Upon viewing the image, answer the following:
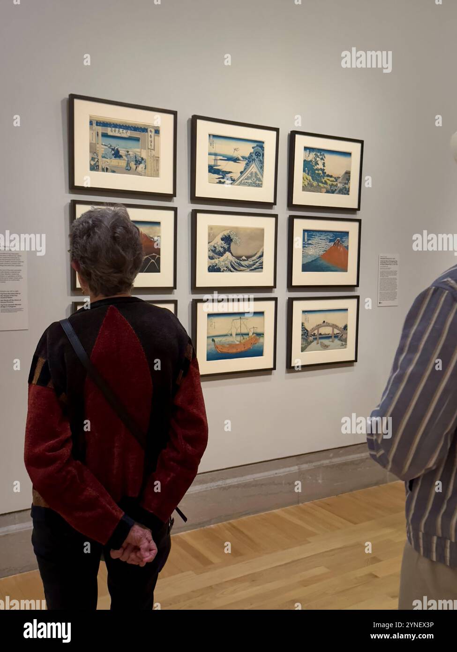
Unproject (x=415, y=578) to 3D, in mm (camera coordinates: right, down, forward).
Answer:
(471, 634, 1448)

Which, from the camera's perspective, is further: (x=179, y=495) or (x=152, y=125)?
(x=152, y=125)

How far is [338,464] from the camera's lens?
484 centimetres

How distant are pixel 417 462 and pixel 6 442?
9.09ft

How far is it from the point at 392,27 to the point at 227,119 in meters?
1.84

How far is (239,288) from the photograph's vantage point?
4.20m

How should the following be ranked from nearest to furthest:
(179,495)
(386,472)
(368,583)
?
(179,495), (368,583), (386,472)

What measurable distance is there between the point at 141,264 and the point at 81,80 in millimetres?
2063

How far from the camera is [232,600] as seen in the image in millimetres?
3172

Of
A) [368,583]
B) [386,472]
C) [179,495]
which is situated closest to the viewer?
[179,495]

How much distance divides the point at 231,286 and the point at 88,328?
2.39m

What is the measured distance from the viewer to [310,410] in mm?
4668

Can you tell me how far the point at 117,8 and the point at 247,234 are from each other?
1.66 meters

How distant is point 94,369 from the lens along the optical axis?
1771 mm

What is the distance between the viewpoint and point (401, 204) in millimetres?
4996

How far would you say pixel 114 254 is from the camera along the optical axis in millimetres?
1870

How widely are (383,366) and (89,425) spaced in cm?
374

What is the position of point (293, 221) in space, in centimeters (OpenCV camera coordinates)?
(50, -80, 441)

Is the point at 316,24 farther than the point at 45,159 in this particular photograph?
Yes

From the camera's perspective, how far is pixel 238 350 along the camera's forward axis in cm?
422

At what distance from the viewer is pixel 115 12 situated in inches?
140

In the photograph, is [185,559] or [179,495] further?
[185,559]

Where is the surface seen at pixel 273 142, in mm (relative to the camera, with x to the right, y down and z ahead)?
(330, -1341, 4215)
